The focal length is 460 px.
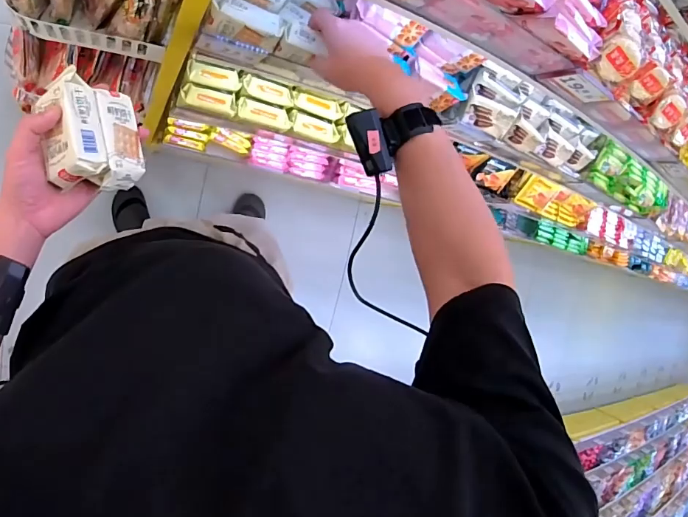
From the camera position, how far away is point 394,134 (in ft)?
1.565

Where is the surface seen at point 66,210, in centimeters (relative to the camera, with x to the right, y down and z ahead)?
(-27.9, -4.5, 39.7)

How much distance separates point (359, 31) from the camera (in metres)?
0.507

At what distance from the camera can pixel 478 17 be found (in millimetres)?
446

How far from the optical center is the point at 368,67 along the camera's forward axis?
0.490 meters

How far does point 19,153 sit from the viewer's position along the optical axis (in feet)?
1.089

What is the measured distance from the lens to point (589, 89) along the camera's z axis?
543 millimetres

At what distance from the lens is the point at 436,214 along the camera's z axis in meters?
0.446

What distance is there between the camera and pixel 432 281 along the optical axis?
461 millimetres

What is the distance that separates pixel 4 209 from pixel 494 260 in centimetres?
48.0

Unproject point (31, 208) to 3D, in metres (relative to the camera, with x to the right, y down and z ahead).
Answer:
(-0.297, -0.044, 0.359)

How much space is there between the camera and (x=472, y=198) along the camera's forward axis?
45.2cm

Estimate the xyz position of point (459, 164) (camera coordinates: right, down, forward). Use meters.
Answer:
(0.126, -0.094, 0.467)
